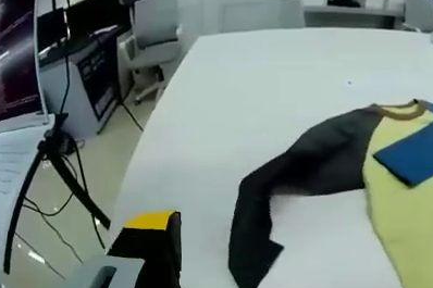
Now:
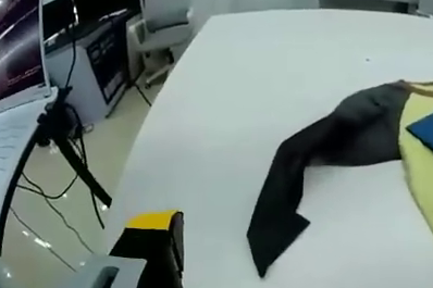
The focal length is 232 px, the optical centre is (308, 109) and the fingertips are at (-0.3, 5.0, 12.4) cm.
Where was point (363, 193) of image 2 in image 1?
[328, 222]
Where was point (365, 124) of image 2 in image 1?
[327, 154]
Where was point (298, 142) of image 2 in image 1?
[260, 174]
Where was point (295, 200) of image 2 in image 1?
[267, 226]
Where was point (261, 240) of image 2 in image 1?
[240, 265]
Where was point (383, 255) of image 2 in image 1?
[347, 282]
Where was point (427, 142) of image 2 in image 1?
[392, 170]
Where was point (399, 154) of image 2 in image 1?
[363, 183]
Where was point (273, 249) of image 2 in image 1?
[253, 273]
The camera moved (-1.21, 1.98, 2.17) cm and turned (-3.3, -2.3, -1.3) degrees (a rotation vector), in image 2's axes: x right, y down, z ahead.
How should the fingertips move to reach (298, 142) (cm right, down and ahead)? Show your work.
Same point in image 1: (260, 174)
Lens distortion: too large to triangulate
Depth by eye ≈ 30.5 cm
Right of the camera = (x - centre x) * depth / focal length = (298 - 308) * 30.5 / 232 = -1.3 cm
Down from the camera = (y - centre y) * depth / focal length = (142 - 109) * 30.5 / 232 = 4.3 cm
From the fingertips = (right, down, depth) - fingertips = (-1.3, 4.3, 30.5) - (-0.3, 5.0, 12.4) = (-1.0, -0.7, 18.1) cm
Between the fingers? no
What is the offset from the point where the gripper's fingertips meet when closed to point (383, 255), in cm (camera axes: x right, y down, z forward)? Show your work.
Same point in image 1: (347, 282)
Lens distortion: too large to triangulate
Depth by eye ≈ 18.9 cm
Right of the camera ≈ 7.5 cm
Down from the camera ≈ 14.7 cm
From the fingertips = (right, down, depth) - fingertips = (7.5, 14.7, 18.9) - (-0.3, 5.0, 12.4) = (7.8, 9.7, 6.5) cm
Between the fingers? no
